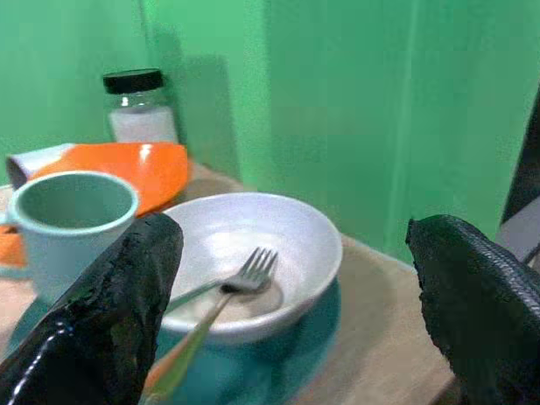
Quick one: depth of the fork near (241, 278)? Roughly 28.1 centimeters from the viewpoint.
Can you tell me which is farther away, point (76, 324) or the white bowl near (250, 247)? That would be the white bowl near (250, 247).
What depth would a depth sensor at the camera report for point (438, 392)? Roughly 21.4 centimeters.
Let me know the depth of point (228, 276). Point (228, 276) sits about 29.2 centimeters away.
